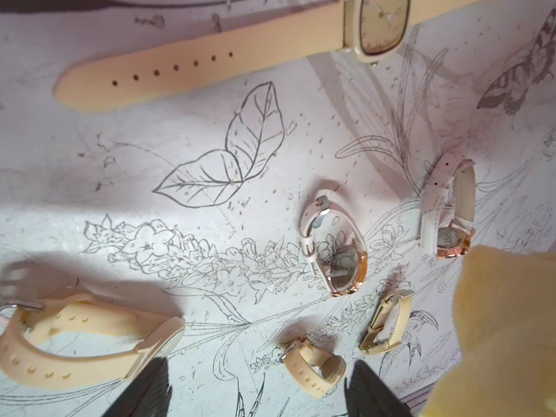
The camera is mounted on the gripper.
If objects are stored in an array ordered by image column, with index 0 at the left, which gets the last index: the looped beige watch near (77, 339) or the square dial near (385, 12)? Answer: the square dial
Viewed from the camera, which direction does the looped beige watch near (77, 339) move if it trades places with the square dial near (385, 12): left or right? Answer: right
